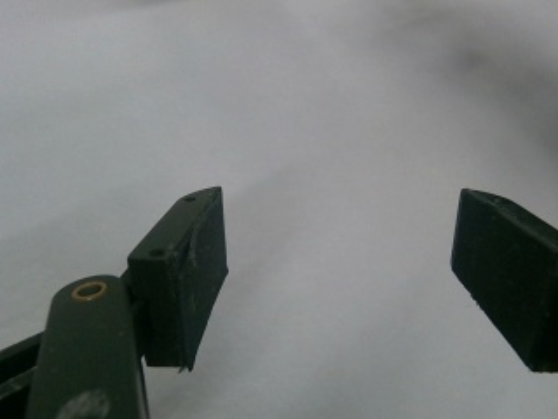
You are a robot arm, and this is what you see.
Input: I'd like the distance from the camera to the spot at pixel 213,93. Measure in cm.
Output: Around 19.1 cm.
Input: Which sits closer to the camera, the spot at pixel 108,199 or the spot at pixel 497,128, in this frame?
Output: The spot at pixel 108,199 is the nearer one.
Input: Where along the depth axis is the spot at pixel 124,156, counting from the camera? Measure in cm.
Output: Approximately 16.1 cm.
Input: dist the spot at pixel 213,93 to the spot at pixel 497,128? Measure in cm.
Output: Approximately 20.8 cm.
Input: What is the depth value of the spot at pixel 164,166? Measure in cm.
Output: The depth is 16.5 cm.
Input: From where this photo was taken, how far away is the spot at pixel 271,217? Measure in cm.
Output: The camera is 17.2 cm from the spot at pixel 271,217.
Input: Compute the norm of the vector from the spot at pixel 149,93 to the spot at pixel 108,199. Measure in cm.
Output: Roughly 5.7 cm.
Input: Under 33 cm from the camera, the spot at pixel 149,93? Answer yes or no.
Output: yes
